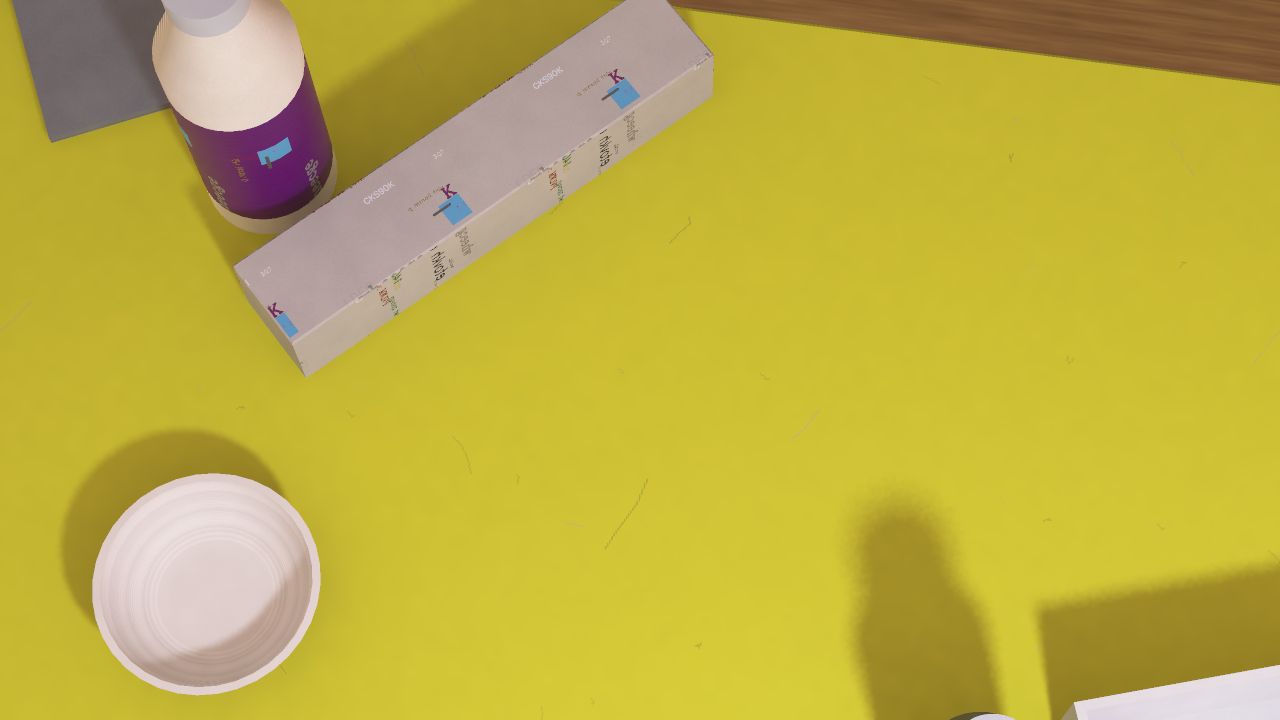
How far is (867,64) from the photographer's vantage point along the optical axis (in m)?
0.989

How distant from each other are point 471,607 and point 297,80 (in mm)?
206

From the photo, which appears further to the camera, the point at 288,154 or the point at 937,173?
the point at 937,173

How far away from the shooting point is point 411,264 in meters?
0.921

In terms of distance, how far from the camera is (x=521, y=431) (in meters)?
0.936

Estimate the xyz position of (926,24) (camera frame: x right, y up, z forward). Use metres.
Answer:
(0.235, 0.275, 1.991)

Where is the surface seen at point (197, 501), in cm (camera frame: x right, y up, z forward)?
(-16.6, -5.3, 91.4)

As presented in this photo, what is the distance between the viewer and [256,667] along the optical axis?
89.1 centimetres

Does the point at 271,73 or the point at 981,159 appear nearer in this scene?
the point at 271,73

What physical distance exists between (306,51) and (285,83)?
0.129m

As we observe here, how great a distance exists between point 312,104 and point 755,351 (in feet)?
0.640

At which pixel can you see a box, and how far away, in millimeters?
(476, 180), 931 millimeters

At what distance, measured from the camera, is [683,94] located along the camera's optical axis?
96.2 cm

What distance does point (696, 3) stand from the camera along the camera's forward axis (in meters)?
2.000

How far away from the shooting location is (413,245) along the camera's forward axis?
0.922m

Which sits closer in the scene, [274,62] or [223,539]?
[274,62]

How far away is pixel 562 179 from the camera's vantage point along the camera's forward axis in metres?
0.951

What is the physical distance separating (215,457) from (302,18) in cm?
19.1
